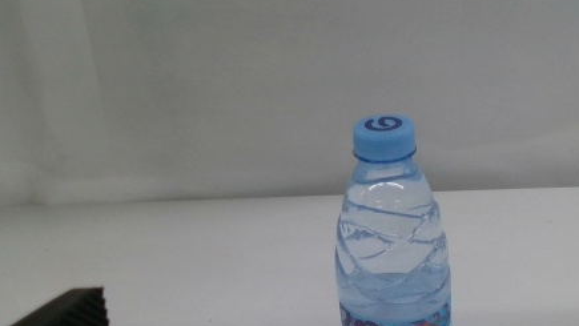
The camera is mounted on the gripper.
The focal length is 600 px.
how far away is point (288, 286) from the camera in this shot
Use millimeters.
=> about 471 millimeters
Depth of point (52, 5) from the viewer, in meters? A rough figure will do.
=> about 0.56 meters
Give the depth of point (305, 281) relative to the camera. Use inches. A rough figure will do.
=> about 19 inches
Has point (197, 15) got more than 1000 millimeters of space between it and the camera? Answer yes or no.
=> no
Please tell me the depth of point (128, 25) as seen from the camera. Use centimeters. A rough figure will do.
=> about 56 centimeters
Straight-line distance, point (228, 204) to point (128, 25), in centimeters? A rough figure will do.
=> about 19 centimeters
